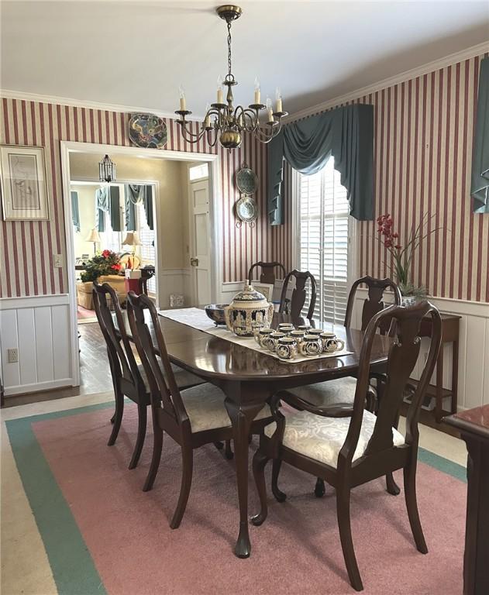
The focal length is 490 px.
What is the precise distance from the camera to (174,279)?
25.9ft

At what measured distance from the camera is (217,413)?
7.77 ft

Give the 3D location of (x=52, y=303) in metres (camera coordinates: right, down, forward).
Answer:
(-1.73, 0.05, 4.37)

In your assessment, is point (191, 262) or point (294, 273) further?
point (191, 262)

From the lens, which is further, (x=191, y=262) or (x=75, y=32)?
(x=191, y=262)

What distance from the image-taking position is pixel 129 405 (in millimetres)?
3945

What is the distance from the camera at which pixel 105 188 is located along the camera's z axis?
1139cm

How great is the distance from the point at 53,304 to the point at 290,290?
2.46 meters

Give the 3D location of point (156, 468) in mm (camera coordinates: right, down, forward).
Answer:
(-467, 904, 2574)

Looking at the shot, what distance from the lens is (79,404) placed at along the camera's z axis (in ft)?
13.2

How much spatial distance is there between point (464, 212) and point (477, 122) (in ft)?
1.97

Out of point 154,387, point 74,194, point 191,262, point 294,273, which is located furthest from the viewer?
point 74,194

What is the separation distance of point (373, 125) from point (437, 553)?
3323 millimetres

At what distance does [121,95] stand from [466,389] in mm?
3658

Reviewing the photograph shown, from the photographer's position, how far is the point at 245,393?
6.81ft

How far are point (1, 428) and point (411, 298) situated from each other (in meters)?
3.15

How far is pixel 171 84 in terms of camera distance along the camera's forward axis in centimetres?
394

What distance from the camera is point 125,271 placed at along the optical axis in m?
8.85

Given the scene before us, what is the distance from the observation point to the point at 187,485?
2.28 metres

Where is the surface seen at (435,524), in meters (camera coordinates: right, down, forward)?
(0.89, 1.06, 2.28)

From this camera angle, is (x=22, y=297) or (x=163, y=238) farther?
(x=163, y=238)

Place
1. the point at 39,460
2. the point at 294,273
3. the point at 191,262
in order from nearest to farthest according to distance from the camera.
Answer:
the point at 39,460, the point at 294,273, the point at 191,262

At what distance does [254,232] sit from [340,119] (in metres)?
1.70
